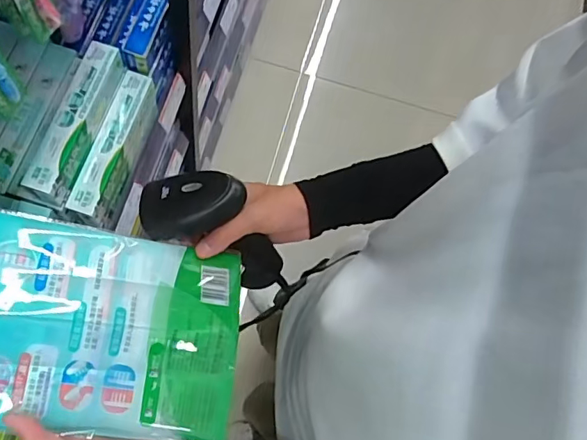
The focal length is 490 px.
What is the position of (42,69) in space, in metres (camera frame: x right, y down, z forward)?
(-0.356, -0.214, 0.651)

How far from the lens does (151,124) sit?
0.747m

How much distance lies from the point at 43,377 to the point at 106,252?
0.107 metres

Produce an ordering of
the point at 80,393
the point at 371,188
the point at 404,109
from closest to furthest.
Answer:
the point at 80,393, the point at 371,188, the point at 404,109

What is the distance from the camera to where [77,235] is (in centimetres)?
38.3

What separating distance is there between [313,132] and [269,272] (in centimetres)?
142.7

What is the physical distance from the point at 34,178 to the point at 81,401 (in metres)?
0.326

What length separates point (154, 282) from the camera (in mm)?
396

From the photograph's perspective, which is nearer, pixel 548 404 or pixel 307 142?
pixel 548 404

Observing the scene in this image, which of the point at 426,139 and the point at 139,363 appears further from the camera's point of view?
the point at 426,139

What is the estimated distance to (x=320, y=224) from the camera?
478 mm

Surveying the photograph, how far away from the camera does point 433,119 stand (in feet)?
5.996

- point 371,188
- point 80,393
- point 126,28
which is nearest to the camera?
point 80,393

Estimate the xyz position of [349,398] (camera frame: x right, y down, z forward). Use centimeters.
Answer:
(4.1, 13.7, 38.3)

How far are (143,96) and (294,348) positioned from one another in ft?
1.322

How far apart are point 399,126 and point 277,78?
47.6 cm

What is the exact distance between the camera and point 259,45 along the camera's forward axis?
172.8 centimetres

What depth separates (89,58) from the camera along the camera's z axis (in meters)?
0.630

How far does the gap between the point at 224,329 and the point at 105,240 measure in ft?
0.415

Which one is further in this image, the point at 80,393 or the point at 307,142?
the point at 307,142

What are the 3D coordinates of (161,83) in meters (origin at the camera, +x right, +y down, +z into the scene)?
(-0.214, -0.220, 0.765)

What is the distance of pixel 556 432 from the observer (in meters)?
0.217

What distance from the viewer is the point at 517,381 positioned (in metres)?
0.241
